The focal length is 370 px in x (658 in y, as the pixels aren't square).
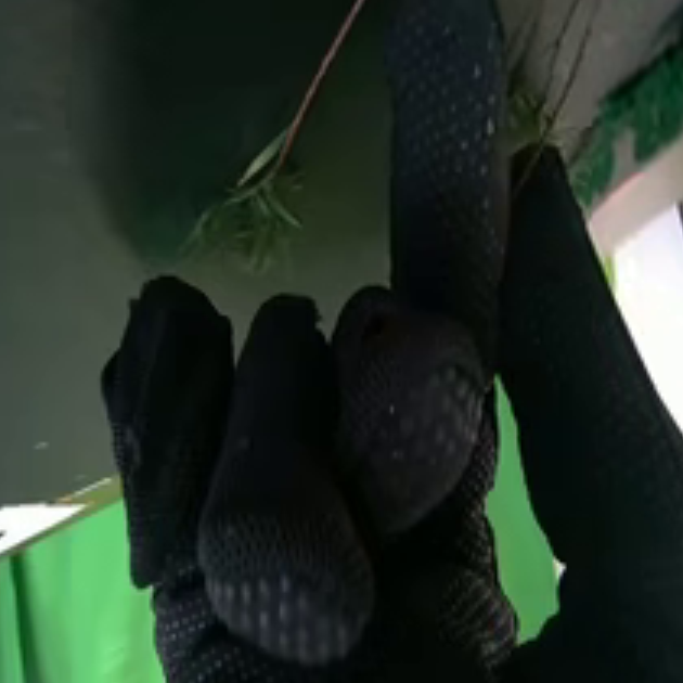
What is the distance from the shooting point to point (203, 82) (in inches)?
2.99

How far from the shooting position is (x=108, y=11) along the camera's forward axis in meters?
0.06

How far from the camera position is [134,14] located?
0.202ft

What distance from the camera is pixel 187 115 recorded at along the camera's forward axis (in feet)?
0.26

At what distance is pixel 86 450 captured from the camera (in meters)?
0.21
